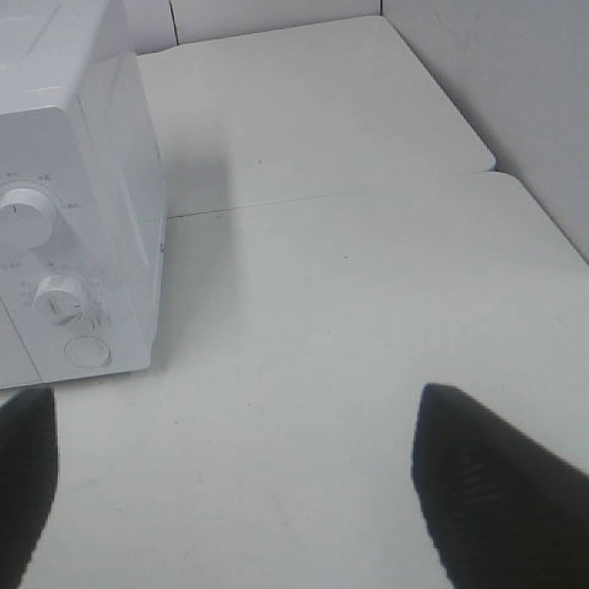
Q1. To place a caption next to the timer knob @ <26, 214> outside the gap between the timer knob @ <26, 214> and the gripper, should it sit to the left or right of the timer knob @ <26, 214>?
A1. left

Q2. If a crop mistakenly cut the timer knob @ <26, 214> out of the photo, which half was kept, left or right?
A2. right

Q3. Is the round button @ <88, 352> closer to the image's right edge than to its left edge?
A3. no

